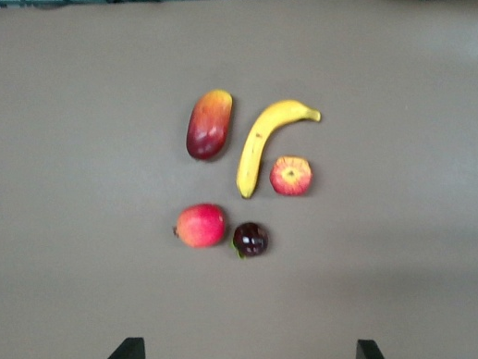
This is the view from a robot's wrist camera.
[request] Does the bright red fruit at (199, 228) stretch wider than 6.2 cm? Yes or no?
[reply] yes
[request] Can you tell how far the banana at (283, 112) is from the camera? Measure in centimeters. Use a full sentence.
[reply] From the look of it, the banana at (283, 112) is 59.4 cm from the camera.
